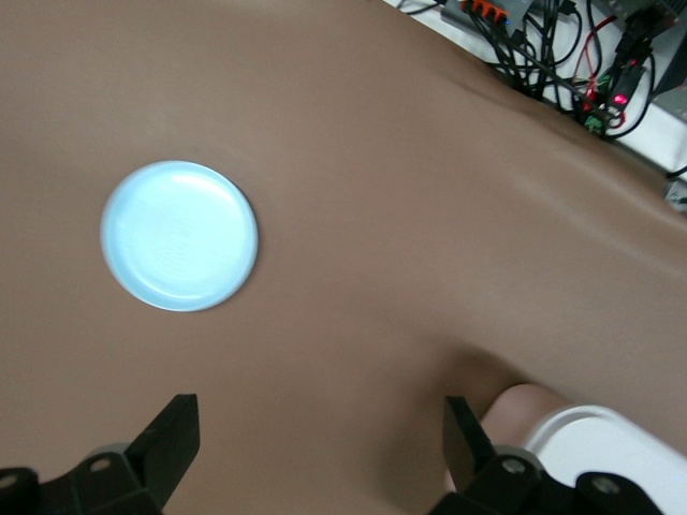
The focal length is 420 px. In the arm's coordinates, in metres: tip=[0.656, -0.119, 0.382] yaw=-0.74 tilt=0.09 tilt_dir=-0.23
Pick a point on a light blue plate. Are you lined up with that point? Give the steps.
Light blue plate: at (177, 225)
Where the gripper would land: (317, 296)
Offset right in the image ~ -0.174 m
Offset up in the image ~ 0.096 m
Image right, in the arm's axes = (cos(yaw), sin(yaw)) = (cos(-0.74), sin(-0.74)) = (0.738, -0.674)
Image up, in the arm's axes = (-sin(yaw), cos(yaw)) = (0.674, 0.738)
Move = offset right * image right + offset up * image up = -0.174 * (0.738, -0.674) + 0.096 * (0.674, 0.738) = (-0.064, 0.188) m
Target = tip + move = (0.656, -0.119) + (-0.064, 0.188) = (0.592, 0.069) m
Length of the move = sqrt((-0.064)**2 + 0.188**2) = 0.199 m
Lined up (within 0.02 m)? 0.199 >= 0.02, so no
